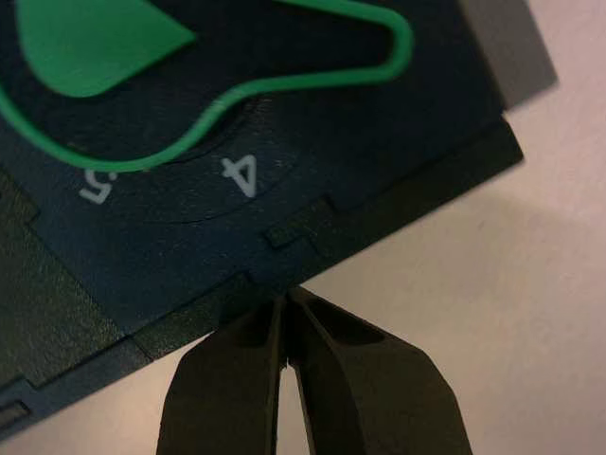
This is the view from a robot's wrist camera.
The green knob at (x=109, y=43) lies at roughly 7.1 cm from the camera.
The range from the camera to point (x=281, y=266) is 9.0 cm.
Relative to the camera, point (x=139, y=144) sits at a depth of 7.8 cm.
